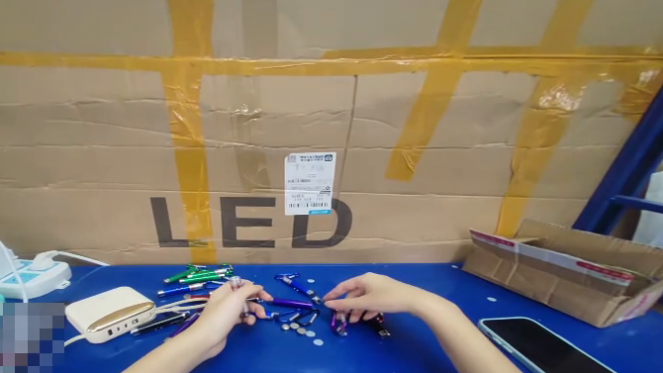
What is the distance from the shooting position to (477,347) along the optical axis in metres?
0.263

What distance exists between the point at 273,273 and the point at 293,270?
0.039 metres

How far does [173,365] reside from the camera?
0.202m

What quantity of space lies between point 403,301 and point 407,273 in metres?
0.266

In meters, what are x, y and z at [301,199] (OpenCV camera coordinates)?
(-0.051, 0.027, 0.508)

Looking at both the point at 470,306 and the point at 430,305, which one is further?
the point at 470,306

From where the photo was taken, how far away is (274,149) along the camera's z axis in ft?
1.550

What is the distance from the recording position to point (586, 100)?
22.11 inches

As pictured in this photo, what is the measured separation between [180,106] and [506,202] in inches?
21.99

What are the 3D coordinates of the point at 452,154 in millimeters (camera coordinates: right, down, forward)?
(172, -55, 543)

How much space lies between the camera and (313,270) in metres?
0.527

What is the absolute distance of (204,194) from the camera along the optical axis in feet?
1.550

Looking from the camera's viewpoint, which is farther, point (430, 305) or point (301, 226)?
point (301, 226)

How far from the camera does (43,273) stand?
14.35 inches

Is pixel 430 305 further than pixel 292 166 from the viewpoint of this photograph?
No

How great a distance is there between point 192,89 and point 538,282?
0.593 meters

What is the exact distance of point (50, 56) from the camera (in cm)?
37.6

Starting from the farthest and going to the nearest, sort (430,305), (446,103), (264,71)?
(446,103) > (264,71) > (430,305)

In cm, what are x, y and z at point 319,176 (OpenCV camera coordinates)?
(-2.3, -1.7, 50.0)

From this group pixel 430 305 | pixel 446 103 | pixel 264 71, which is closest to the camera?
pixel 430 305

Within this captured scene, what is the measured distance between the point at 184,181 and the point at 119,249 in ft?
0.677

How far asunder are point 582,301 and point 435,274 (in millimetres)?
185

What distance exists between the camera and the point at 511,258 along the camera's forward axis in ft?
1.700
